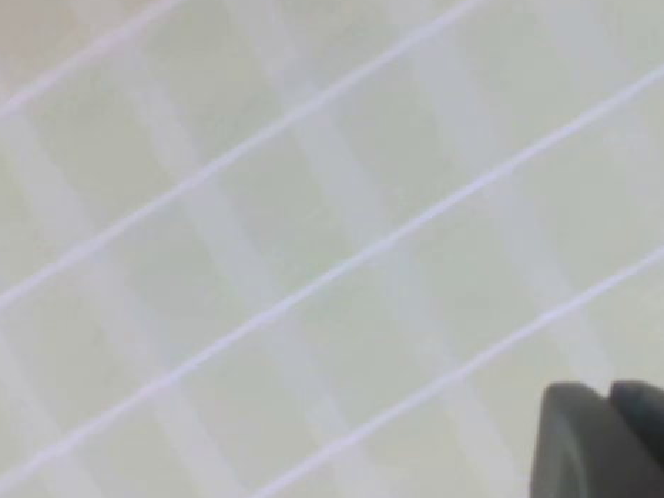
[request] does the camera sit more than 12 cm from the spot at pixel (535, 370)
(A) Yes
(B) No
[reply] A
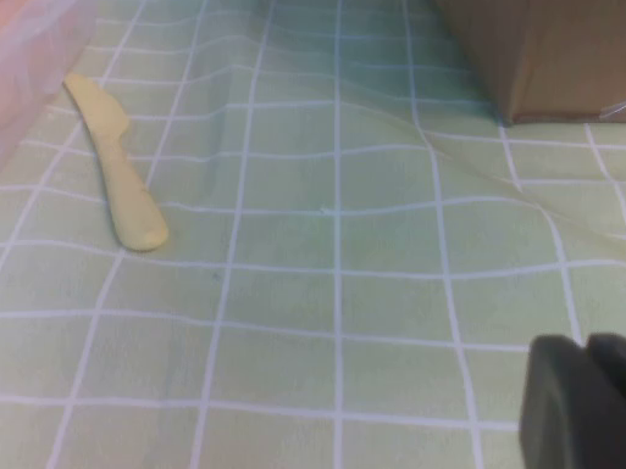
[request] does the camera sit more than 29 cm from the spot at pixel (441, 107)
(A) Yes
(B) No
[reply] A
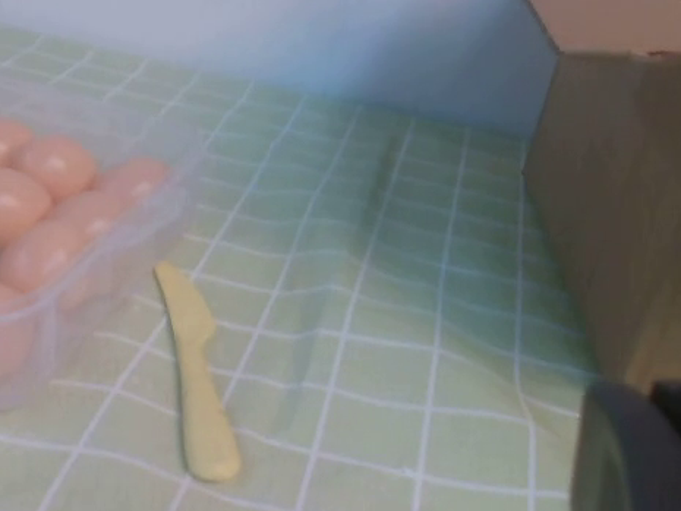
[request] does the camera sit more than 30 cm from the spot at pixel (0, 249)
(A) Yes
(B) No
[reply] A
